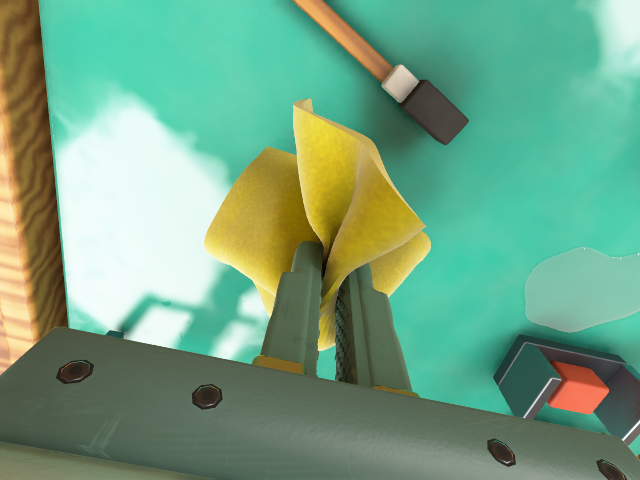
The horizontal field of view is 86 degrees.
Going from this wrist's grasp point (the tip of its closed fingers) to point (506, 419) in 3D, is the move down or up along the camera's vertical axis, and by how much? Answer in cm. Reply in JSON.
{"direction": "down", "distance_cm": 2.3}

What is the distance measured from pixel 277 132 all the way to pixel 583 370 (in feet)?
1.085

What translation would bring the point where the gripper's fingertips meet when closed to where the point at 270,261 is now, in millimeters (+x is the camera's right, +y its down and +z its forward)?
(-28, -1, 11)

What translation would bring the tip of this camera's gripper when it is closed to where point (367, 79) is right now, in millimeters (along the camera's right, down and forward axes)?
(28, -120, 80)

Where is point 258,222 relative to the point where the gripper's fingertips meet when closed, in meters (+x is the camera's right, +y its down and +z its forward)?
(-0.037, -0.021, 0.032)

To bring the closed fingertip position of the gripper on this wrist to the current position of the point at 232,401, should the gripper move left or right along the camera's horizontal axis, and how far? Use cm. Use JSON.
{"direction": "left", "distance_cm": 1.8}

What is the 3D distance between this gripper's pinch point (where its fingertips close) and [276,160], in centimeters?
9.6

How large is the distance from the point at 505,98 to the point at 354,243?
195 mm

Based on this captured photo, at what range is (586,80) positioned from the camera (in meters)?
0.228

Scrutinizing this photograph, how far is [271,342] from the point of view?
87 millimetres

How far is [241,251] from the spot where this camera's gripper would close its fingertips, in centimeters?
5.2

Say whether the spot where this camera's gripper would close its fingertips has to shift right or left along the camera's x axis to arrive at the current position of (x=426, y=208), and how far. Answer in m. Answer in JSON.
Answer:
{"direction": "right", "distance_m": 0.079}

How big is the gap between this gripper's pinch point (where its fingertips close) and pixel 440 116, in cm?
12.3

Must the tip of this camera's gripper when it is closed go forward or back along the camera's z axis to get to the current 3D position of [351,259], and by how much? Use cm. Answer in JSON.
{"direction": "back", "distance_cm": 3.8}

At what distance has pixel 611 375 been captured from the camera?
1.028 feet

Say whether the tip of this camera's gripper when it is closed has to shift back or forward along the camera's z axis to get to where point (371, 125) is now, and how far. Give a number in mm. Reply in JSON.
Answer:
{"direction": "forward", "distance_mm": 92}

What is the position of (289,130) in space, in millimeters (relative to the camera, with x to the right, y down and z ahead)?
(-22, -79, 247)

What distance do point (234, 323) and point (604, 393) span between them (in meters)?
0.324

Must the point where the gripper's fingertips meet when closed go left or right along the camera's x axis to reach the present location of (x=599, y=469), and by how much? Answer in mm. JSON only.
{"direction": "right", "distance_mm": 45}

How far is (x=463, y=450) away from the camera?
5.7cm
